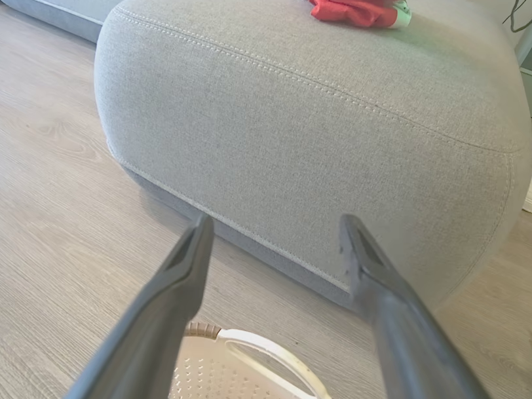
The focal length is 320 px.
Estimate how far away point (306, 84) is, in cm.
31.8
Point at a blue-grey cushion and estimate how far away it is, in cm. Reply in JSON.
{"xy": [295, 119], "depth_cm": 32.6}
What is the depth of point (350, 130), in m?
0.308
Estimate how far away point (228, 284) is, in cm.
51.1
